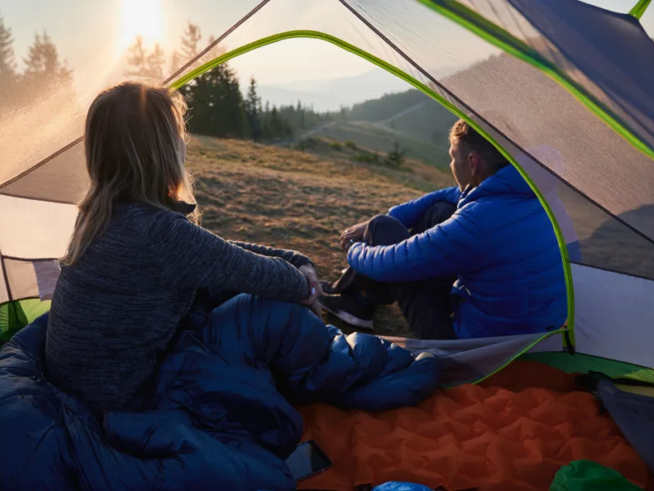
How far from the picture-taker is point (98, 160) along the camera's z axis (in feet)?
4.92

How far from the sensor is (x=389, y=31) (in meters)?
2.08

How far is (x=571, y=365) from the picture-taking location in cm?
237

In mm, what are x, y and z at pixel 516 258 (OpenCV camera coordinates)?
(695, 48, 2236)

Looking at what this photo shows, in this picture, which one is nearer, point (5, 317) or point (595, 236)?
point (595, 236)

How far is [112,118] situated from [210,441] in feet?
2.79

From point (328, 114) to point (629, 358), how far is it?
1557 centimetres

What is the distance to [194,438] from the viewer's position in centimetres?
147

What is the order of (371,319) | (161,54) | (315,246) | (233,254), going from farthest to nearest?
(315,246)
(371,319)
(161,54)
(233,254)

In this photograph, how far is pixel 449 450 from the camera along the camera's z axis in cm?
180

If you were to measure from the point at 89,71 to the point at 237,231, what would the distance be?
94.7 inches

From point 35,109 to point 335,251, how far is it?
235 cm

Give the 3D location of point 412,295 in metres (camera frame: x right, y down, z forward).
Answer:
(0.35, 0.21, 2.52)

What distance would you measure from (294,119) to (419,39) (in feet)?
42.6

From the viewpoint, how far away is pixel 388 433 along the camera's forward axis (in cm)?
191

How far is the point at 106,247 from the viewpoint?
4.68 ft

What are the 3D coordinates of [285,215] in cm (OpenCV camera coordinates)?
(-36, -26, 515)

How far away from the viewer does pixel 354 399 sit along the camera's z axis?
204cm

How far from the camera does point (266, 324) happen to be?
178cm

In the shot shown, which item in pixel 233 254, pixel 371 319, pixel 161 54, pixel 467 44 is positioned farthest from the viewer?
pixel 371 319

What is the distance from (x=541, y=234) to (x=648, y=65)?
71 cm

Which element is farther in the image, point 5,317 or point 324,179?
point 324,179

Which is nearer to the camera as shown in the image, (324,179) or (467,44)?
(467,44)
